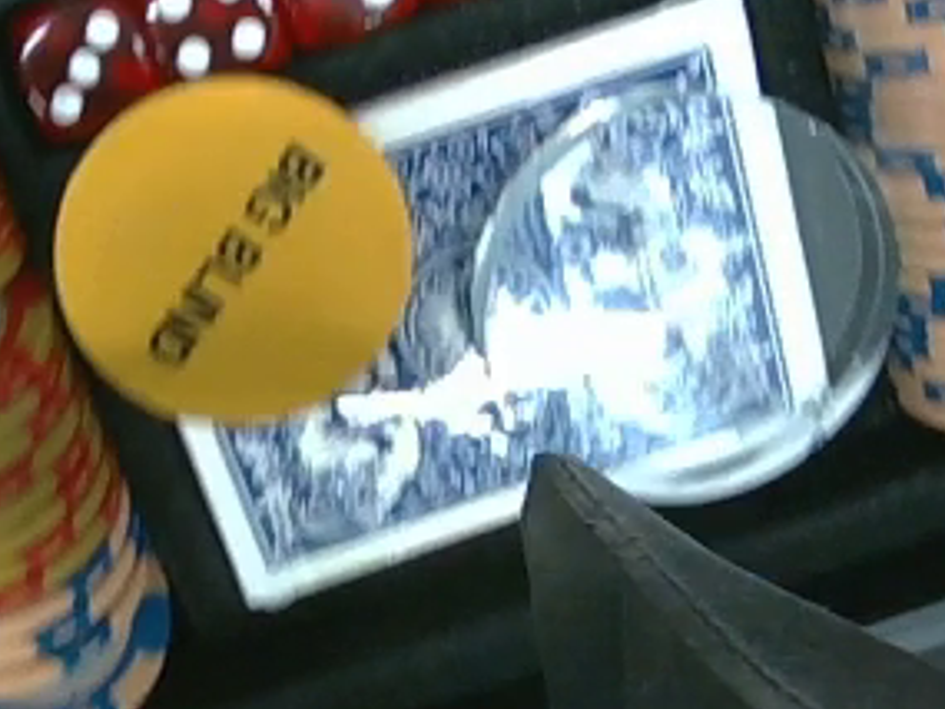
the yellow disc at (230, 223) width, estimated	1.8 inches
the yellow disc at (230, 223) z-depth	6.8 inches
